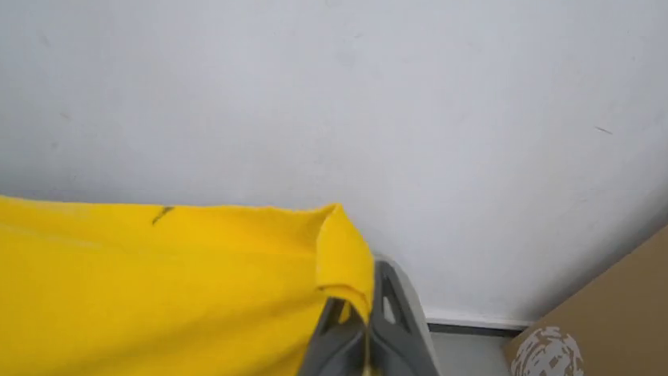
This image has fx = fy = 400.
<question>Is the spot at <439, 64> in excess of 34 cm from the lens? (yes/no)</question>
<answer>Yes.</answer>
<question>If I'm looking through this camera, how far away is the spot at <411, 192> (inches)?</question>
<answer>About 23.2 in.</answer>
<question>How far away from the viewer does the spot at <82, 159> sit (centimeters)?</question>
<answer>About 51.9 cm.</answer>
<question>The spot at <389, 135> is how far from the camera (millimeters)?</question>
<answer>About 522 mm.</answer>
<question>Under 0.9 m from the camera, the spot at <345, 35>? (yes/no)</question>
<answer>Yes.</answer>
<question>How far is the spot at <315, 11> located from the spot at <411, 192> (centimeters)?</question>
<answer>About 27.7 cm.</answer>
